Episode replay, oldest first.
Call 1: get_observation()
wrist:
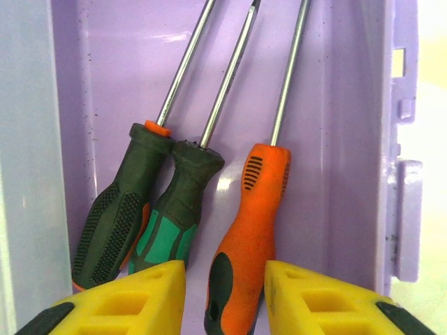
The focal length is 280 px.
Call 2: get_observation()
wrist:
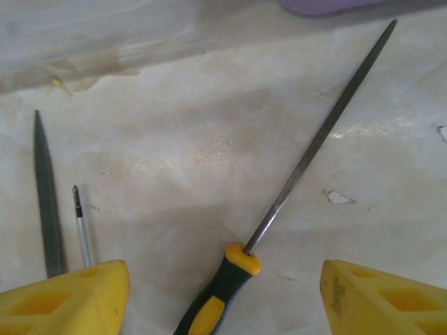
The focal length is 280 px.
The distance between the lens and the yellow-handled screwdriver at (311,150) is 11.8 centimetres.
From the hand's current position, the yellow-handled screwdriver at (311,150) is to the right.
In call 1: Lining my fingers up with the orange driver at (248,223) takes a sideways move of 1.1 centimetres right.
